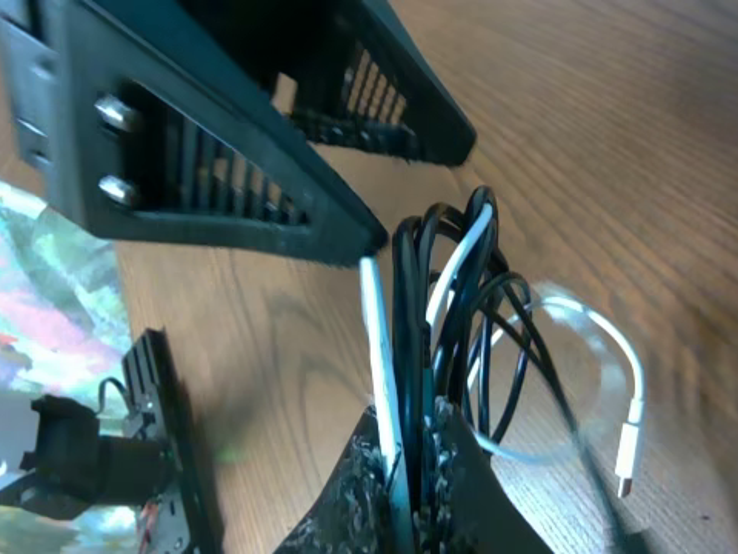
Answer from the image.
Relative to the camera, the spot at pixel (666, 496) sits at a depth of 26 centimetres.
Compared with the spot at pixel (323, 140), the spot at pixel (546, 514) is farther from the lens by 11 centimetres.
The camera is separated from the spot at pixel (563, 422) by 31 centimetres.
